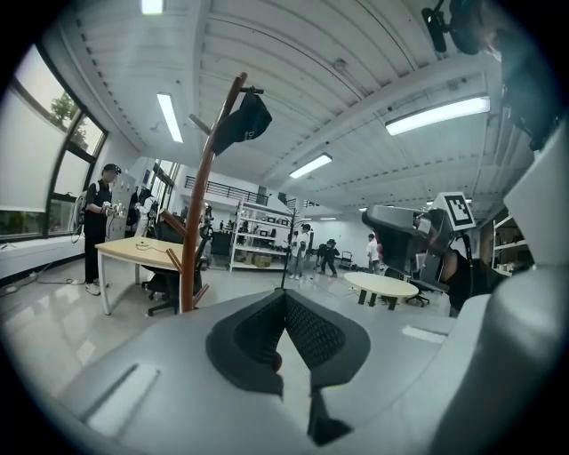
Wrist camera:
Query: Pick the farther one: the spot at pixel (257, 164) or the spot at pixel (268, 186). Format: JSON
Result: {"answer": "spot at pixel (268, 186)"}
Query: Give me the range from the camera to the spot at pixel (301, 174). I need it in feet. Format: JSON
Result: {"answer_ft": 8.7}
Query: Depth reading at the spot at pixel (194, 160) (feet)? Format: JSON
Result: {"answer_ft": 9.7}
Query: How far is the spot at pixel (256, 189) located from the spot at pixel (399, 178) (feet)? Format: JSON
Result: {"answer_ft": 19.0}
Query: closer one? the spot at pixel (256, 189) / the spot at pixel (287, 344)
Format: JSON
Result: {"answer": "spot at pixel (287, 344)"}
